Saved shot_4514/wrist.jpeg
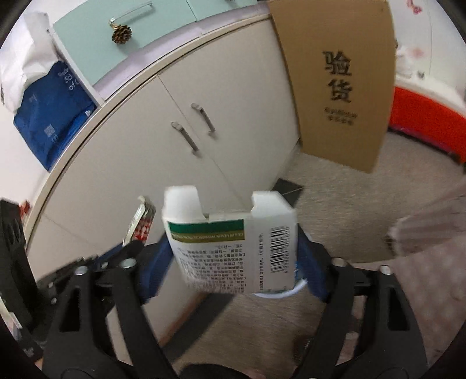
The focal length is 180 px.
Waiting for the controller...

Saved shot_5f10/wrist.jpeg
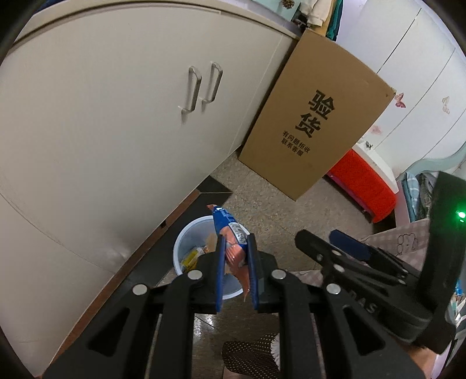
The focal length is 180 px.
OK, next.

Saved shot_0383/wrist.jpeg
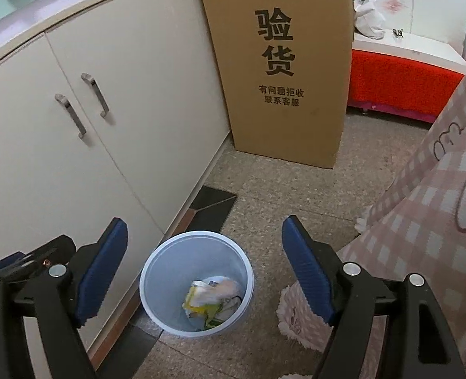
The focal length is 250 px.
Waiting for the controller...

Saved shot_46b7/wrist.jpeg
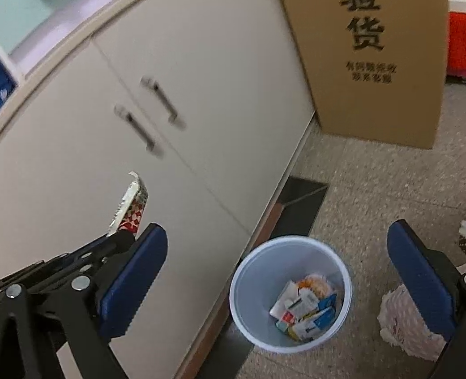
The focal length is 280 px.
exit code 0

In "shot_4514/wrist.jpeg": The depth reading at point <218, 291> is ten centimetres.
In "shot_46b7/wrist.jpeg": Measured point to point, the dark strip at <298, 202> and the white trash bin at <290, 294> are thirty-four centimetres apart.
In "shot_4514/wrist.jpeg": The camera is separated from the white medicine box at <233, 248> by nine centimetres.
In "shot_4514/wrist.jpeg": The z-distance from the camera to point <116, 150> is thirty centimetres.
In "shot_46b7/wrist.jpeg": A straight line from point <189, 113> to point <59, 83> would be twenty-seven centimetres long.
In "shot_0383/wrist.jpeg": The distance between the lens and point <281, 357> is fifty-seven centimetres.
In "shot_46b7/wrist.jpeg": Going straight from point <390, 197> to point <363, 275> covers twenty-seven centimetres.
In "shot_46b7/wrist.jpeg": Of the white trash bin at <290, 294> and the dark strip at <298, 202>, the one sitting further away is the dark strip.
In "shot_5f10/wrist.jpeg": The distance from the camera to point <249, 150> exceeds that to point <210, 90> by sixty-two centimetres.
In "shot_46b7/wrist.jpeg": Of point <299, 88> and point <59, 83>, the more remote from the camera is point <299, 88>.
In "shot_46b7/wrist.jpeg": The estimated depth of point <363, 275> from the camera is sixty-nine centimetres.
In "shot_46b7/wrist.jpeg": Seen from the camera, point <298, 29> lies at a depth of sixty-seven centimetres.
